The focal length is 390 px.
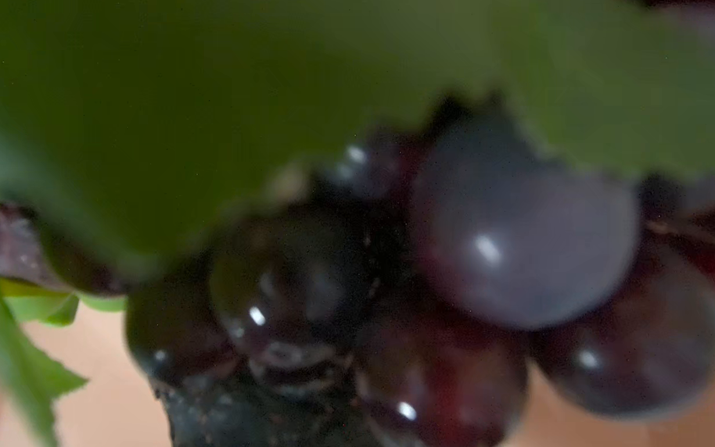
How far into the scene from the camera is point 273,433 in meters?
0.073

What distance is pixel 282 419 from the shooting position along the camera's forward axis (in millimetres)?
73

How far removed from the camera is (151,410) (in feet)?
0.373

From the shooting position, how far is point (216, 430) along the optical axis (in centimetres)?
7.3
